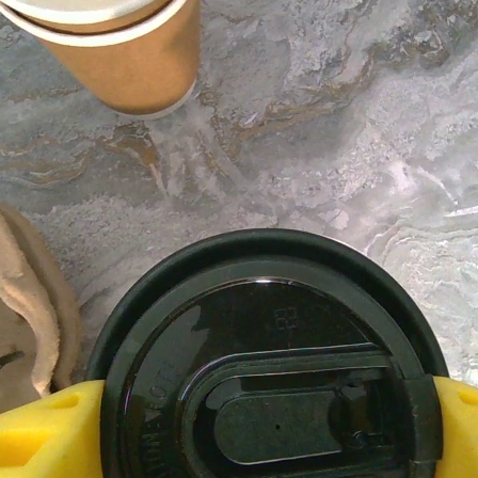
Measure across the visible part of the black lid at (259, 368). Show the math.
True size ~ 8.1 cm
Endpoints: (89, 368), (445, 368)
Apparent size = 445 - 89 = 356 px
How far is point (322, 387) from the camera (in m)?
0.085
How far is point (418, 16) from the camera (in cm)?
25.8
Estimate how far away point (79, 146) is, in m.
0.238
